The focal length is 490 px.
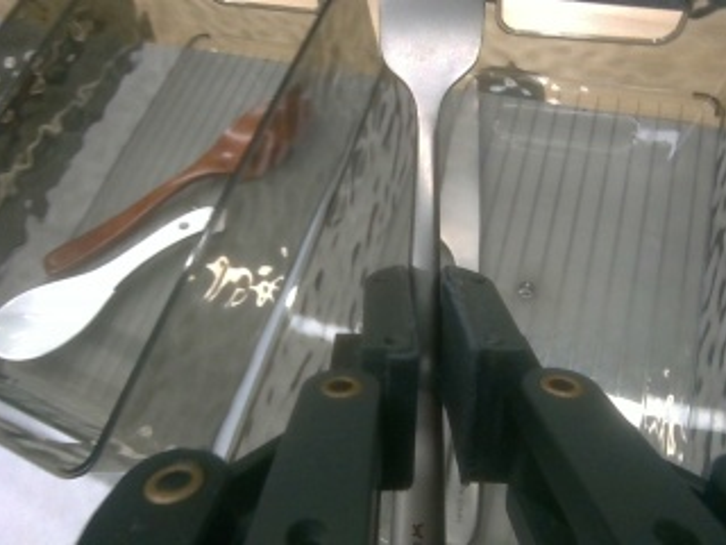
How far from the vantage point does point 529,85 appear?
0.27 m

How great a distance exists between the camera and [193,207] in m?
0.29

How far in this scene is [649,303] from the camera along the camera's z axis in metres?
0.22

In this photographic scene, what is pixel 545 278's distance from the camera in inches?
9.08

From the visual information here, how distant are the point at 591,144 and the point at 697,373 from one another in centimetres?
12.2

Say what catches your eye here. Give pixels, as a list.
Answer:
- flat metal utensil (423, 171)

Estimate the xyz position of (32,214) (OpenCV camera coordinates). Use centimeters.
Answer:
(-19.2, -3.4, 29.3)

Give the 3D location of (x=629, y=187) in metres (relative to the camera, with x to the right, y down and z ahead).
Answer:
(0.132, -0.042, 0.238)

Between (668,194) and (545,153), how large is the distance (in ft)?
0.20

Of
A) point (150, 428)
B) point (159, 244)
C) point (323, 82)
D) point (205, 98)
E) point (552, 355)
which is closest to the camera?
point (150, 428)

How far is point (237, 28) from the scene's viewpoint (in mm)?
327

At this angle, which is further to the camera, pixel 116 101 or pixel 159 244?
pixel 116 101

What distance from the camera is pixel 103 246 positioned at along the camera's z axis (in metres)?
0.29

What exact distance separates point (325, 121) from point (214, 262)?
0.10 meters

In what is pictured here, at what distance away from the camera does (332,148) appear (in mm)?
268

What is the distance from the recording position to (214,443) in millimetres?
237

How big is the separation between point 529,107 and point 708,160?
9.2 centimetres

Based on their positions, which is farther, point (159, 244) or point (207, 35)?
point (207, 35)
